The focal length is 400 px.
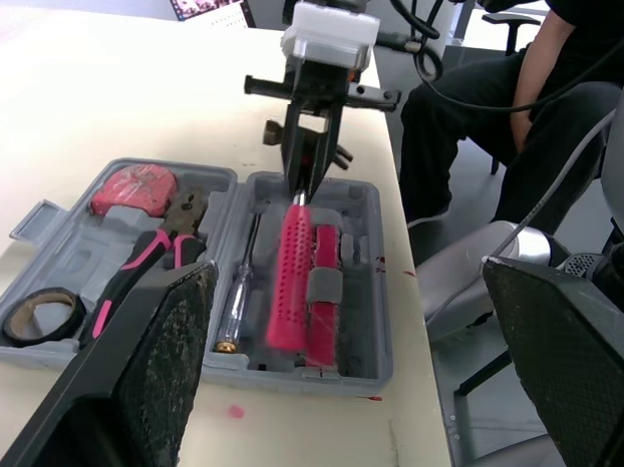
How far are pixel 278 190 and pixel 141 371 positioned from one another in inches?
11.64

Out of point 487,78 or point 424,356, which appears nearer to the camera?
point 424,356

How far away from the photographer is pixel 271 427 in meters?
0.220

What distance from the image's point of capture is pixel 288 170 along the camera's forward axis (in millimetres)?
279

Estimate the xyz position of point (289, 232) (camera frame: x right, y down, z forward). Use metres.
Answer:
(-0.015, 0.000, 0.271)

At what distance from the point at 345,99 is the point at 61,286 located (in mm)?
232

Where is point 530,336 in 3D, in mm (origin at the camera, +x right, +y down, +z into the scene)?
(46, 22, 83)

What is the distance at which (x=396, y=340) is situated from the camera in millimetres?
262

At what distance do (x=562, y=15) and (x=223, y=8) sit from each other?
0.820m

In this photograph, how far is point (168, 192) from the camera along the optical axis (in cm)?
33.8

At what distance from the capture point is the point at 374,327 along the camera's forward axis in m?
0.247

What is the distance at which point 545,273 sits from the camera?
0.081m

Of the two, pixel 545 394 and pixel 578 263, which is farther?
pixel 578 263

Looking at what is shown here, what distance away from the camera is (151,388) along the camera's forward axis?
0.213 ft

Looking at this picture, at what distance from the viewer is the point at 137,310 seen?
69 millimetres
